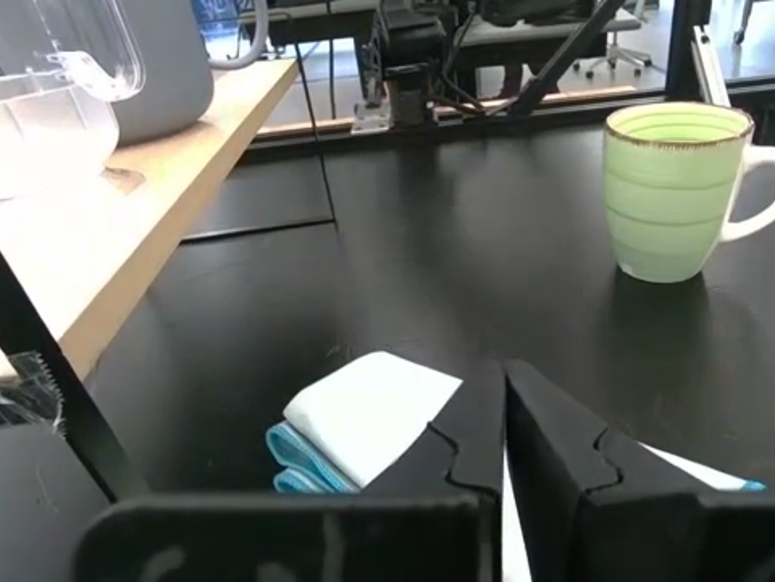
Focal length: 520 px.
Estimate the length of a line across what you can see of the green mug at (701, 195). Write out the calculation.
True size ≈ 10.9 cm
Edge pixels: (701, 104), (701, 267)
Size in pixels = 267 - 104 = 163 px
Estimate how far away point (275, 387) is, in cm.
31.1
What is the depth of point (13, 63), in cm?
14.5
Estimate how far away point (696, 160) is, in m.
0.301
